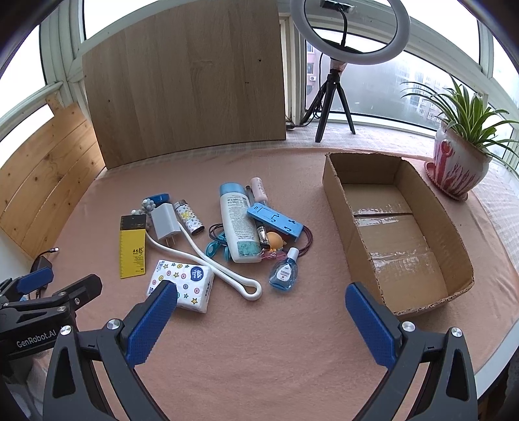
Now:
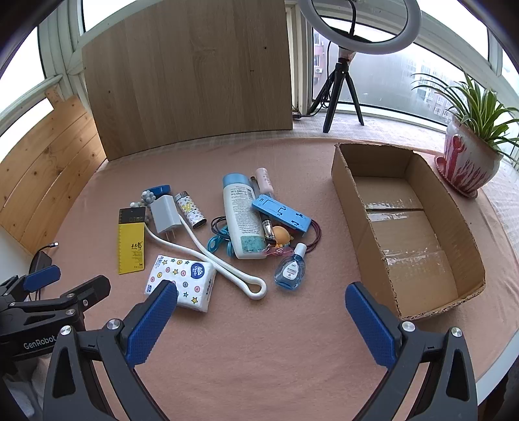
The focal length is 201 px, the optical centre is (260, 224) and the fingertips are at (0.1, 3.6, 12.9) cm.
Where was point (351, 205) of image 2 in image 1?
[340, 211]
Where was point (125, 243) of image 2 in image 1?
[126, 248]
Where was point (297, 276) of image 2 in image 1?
[290, 277]
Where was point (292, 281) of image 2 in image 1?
[286, 283]
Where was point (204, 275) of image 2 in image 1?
[203, 278]
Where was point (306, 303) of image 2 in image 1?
[299, 302]
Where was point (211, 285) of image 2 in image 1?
[209, 287]
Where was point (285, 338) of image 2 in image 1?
[281, 336]
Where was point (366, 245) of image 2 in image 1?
[354, 248]
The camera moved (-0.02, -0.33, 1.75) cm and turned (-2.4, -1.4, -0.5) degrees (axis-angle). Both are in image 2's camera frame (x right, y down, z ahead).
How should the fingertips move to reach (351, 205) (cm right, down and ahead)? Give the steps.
Same point in image 1: (340, 211)
Lens distortion: small
Without the rotation = (340, 211) rotated by (2.4, 1.4, 0.5) degrees = (346, 203)
Disparity in x = 346 - 351 = -5 px, too small to triangulate
Depth by eye: about 23.2 cm
Right of the camera: about 11.4 cm
Down from the camera: about -2.4 cm
Offset = (right, down, depth) - fingertips = (11.4, -2.4, 23.2) - (0.1, 3.6, 12.9) = (11.3, -6.0, 10.3) cm
Between the fingers? no
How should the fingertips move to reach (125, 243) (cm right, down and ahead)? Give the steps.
Same point in image 1: (126, 248)
Lens distortion: too large to triangulate
Depth by eye: about 24.7 cm
Right of the camera: about -20.1 cm
Down from the camera: about 2.7 cm
Offset = (right, down, depth) - fingertips = (-20.1, 2.7, 24.7) - (0.1, 3.6, 12.9) = (-20.2, -0.9, 11.8) cm
Between the fingers? no
